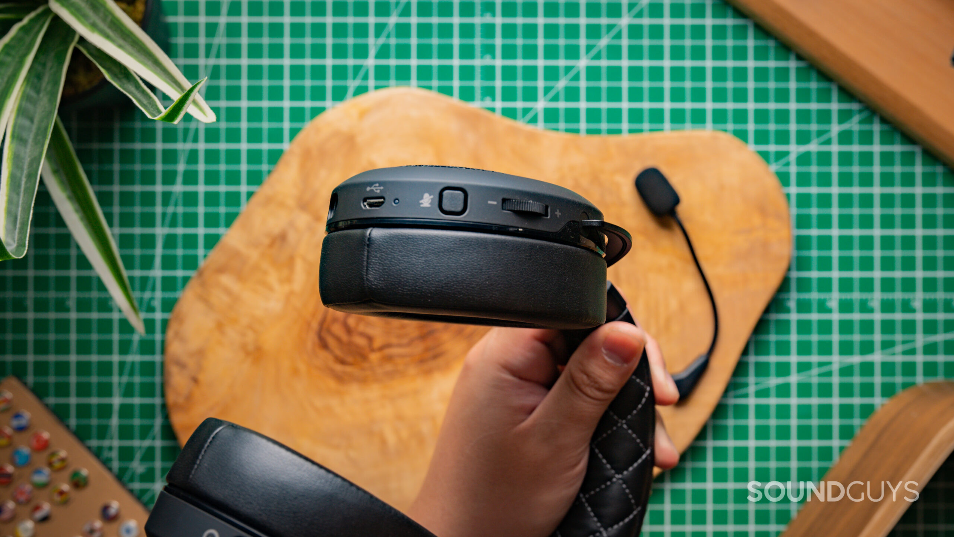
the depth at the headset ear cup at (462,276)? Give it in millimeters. ~182 mm.
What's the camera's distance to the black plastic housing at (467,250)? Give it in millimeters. ~184 mm.
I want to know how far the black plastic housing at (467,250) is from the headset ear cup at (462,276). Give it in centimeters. ~0.8 cm.
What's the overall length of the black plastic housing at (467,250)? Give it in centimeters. ~8.7 cm.
